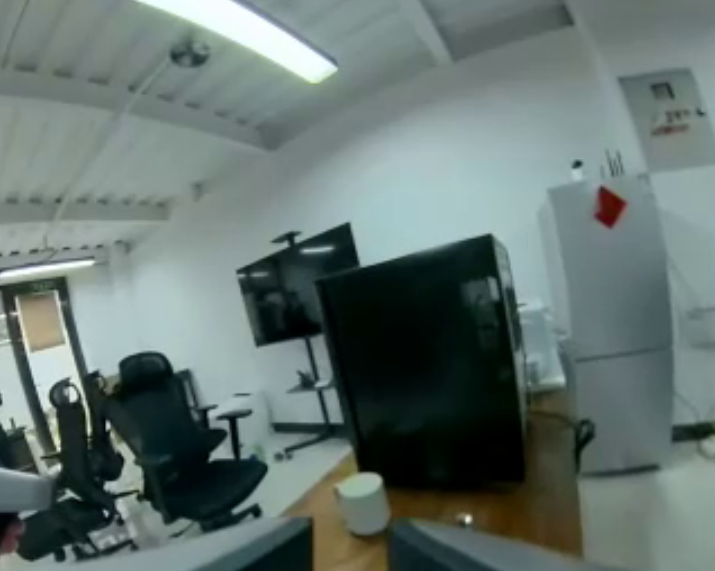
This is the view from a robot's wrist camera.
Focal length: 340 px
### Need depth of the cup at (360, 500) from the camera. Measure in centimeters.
49.5 cm

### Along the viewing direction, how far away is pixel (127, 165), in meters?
2.888 m

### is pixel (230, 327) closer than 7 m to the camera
Yes

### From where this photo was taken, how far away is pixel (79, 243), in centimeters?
409.6 cm

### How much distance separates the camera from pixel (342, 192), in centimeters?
270.4 cm

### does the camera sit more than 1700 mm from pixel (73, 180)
Yes

